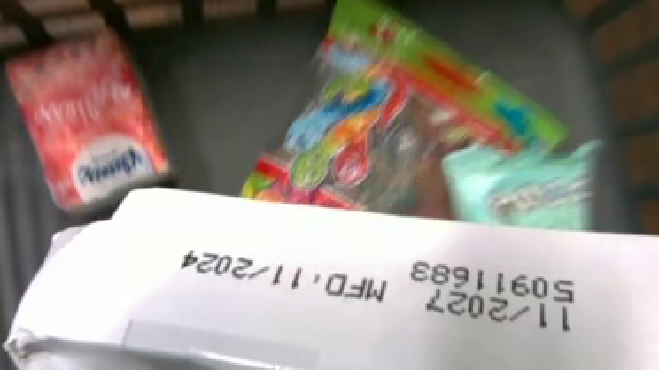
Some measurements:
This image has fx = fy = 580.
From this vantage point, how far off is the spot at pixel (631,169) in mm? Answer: approx. 296 mm
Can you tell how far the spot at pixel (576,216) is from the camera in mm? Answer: approx. 278 mm
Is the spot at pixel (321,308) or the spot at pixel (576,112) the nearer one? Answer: the spot at pixel (321,308)
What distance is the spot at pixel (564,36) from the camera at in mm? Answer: approx. 314 mm
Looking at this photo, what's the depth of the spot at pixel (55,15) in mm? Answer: approx. 270 mm
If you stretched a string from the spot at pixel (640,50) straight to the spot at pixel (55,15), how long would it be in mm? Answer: approx. 280 mm
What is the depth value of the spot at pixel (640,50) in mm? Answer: approx. 273 mm
